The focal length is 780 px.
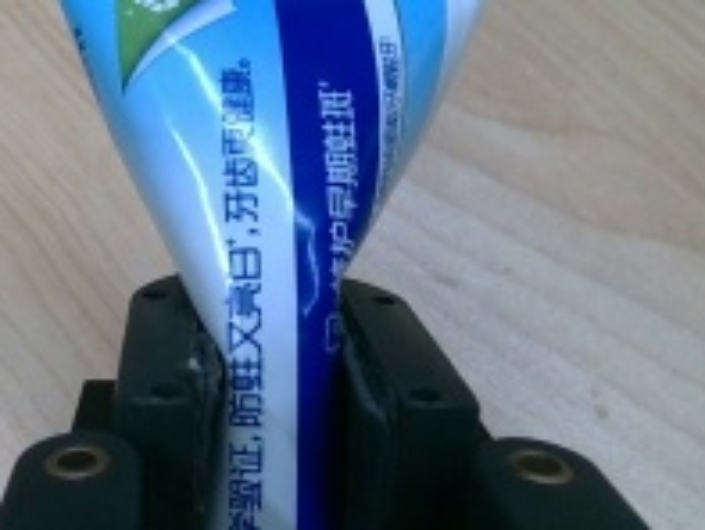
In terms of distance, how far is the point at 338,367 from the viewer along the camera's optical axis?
0.293ft

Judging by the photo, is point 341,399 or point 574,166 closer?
point 341,399

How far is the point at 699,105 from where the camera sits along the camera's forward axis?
0.207 meters

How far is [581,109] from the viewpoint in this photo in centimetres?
20.3

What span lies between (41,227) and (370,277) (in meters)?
0.078

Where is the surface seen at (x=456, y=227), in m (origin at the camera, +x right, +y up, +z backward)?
(0.023, 0.008, -0.189)

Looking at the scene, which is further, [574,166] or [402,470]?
[574,166]

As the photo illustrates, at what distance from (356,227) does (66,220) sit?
0.113 m

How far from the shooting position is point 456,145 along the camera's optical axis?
0.196 meters

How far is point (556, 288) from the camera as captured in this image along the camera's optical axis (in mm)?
186

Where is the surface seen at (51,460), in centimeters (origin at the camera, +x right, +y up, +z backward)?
(-2.8, -1.8, -6.7)

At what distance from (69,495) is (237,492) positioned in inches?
1.02

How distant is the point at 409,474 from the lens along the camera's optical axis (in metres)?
0.077

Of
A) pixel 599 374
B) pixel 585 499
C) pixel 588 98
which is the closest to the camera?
pixel 585 499

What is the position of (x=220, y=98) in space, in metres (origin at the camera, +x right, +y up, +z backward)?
(-0.014, 0.018, -0.083)

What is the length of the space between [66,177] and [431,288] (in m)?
0.090

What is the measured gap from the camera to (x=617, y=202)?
0.195m

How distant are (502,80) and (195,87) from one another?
0.441 feet

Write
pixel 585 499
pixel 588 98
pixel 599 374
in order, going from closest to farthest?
pixel 585 499 < pixel 599 374 < pixel 588 98

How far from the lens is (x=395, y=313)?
0.096m

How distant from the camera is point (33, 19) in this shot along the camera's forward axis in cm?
19.7

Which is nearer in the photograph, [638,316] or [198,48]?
[198,48]
